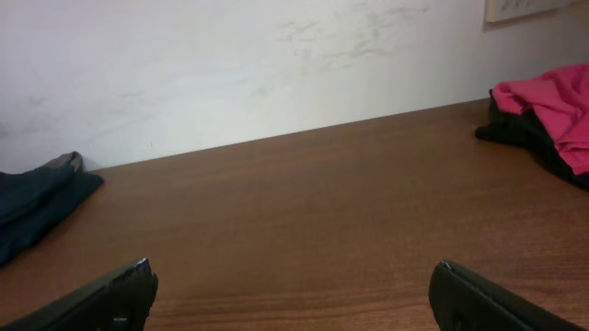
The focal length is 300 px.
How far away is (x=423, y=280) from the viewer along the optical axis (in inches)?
10.88

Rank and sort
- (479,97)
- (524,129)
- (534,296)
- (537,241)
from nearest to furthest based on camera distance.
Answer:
(534,296) → (537,241) → (524,129) → (479,97)

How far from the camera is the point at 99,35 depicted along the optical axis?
54.4 cm

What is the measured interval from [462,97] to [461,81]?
34mm

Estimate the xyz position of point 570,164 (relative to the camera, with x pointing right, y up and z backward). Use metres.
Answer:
(0.330, 0.000, -0.350)

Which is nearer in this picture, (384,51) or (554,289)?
(554,289)

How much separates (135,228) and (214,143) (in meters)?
0.252

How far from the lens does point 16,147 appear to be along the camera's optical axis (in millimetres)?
657

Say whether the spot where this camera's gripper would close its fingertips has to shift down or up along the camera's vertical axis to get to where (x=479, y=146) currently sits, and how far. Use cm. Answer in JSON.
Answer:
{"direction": "up", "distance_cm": 6.2}

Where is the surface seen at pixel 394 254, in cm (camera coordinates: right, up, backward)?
(10.7, -9.3, -30.9)

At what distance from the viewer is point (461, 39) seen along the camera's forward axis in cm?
53.4

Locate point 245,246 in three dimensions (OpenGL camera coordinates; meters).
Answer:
(-0.057, -0.101, -0.364)

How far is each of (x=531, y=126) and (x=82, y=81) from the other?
2.546 ft

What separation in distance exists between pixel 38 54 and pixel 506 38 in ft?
2.848

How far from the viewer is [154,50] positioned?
555 mm

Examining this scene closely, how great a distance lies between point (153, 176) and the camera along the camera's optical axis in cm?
58.9

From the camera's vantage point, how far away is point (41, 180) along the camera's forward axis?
54.1cm

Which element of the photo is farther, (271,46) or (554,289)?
(271,46)

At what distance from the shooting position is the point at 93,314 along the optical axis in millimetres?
67

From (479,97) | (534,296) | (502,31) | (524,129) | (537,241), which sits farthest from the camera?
(479,97)

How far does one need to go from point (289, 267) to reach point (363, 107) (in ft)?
1.266

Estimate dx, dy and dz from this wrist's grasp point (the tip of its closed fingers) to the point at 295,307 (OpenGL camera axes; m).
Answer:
(0.004, -0.100, -0.185)

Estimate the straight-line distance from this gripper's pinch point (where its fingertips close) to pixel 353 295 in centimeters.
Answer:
21.1

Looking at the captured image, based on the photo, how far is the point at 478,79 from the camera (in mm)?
566

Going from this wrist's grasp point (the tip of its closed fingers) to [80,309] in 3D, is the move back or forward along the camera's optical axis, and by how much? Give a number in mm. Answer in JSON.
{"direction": "back", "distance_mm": 32}

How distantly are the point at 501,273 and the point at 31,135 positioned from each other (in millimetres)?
857
